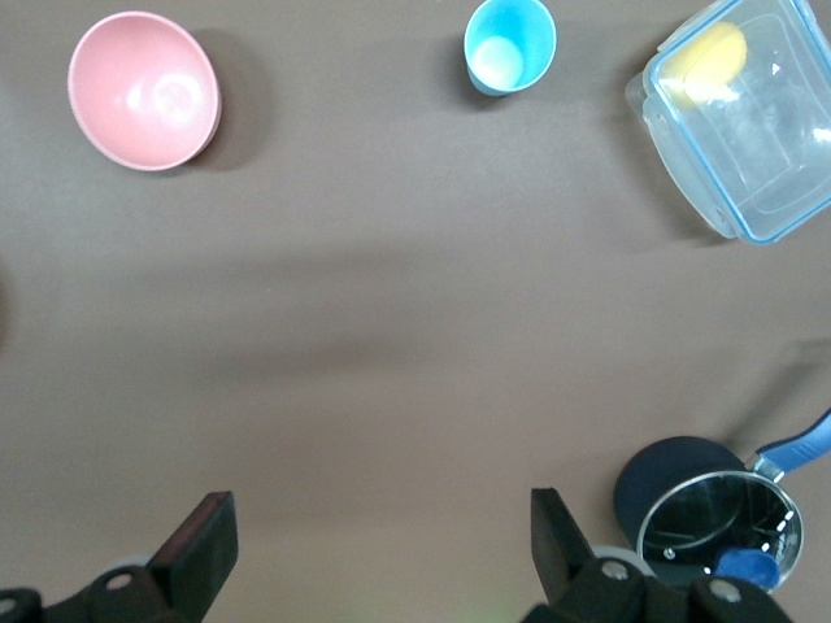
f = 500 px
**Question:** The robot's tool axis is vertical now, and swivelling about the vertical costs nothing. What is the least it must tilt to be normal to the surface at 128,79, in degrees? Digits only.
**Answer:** 30

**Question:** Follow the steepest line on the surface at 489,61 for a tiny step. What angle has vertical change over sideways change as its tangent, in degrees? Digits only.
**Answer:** 7

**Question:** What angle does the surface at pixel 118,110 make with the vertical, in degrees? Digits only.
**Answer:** 52

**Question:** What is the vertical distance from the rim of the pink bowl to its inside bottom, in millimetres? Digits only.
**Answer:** 36

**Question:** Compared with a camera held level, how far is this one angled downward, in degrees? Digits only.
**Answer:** 77

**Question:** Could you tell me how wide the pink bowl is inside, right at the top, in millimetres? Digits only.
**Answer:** 129

